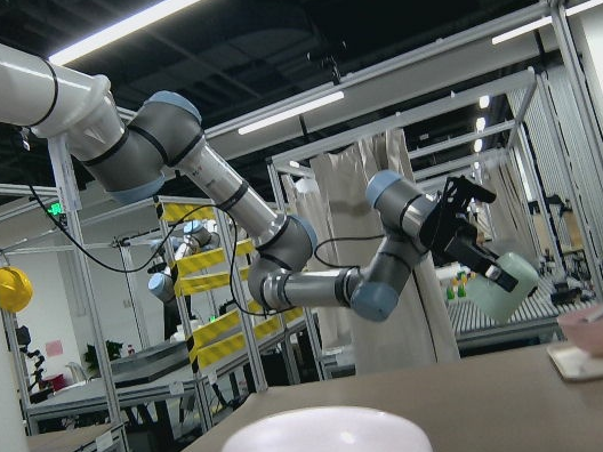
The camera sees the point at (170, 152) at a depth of 1.09 m.
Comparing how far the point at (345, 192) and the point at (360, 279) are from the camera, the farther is the point at (345, 192).
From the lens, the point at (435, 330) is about 2.11 m away.
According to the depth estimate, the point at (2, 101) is 0.80 m from the camera.
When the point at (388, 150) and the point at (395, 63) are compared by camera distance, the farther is the point at (388, 150).
